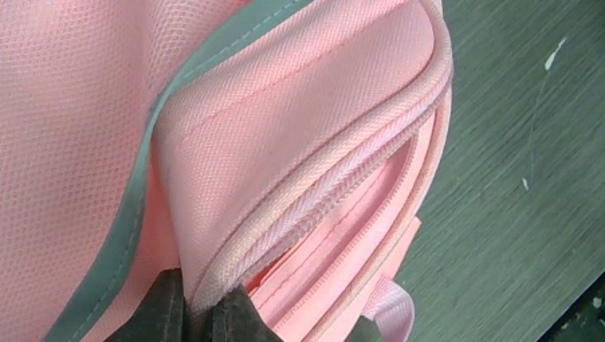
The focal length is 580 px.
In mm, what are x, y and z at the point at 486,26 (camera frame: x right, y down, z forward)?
(117, -94, 409)

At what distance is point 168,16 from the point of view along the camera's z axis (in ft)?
0.568

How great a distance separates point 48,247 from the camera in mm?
181

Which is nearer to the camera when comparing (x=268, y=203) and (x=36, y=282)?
(x=268, y=203)

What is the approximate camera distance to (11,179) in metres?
0.178

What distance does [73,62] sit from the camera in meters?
0.188

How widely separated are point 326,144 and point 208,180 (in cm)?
2.9

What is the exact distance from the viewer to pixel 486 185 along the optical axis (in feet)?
1.355

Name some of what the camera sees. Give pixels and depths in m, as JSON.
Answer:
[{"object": "grey reflective strip", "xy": [125, 230], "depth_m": 0.168}]

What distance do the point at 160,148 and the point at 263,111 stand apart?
0.028 metres

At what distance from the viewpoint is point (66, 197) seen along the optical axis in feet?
0.603

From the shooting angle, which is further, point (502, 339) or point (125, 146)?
point (502, 339)

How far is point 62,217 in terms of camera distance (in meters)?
0.183

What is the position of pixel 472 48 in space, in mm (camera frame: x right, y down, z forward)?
(108, -78, 406)

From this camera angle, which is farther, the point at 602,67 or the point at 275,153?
the point at 602,67

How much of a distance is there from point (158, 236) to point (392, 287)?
0.201 m

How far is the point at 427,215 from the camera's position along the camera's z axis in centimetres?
39.5

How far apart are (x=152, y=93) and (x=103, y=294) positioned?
63mm
